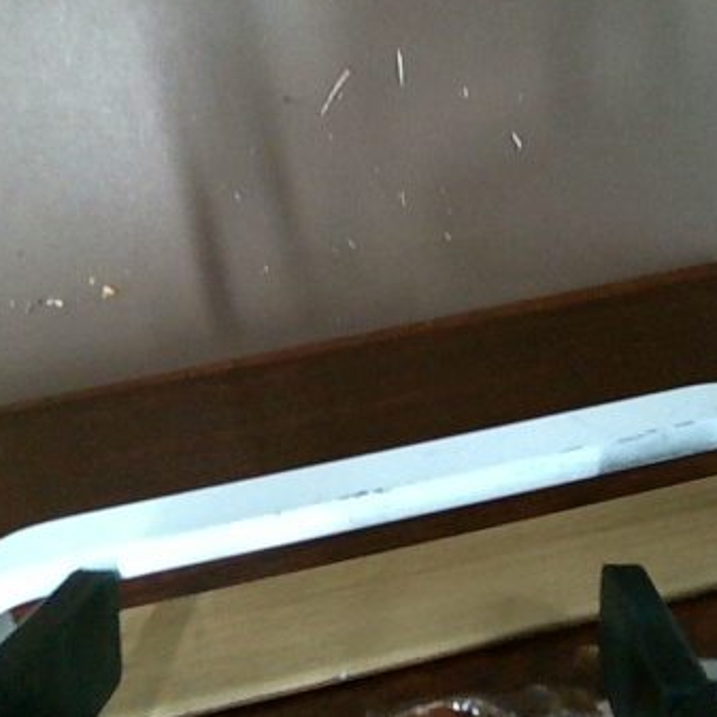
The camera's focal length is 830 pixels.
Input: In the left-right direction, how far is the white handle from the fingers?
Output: 0.017m to the left
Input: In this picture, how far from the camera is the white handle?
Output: 0.162m
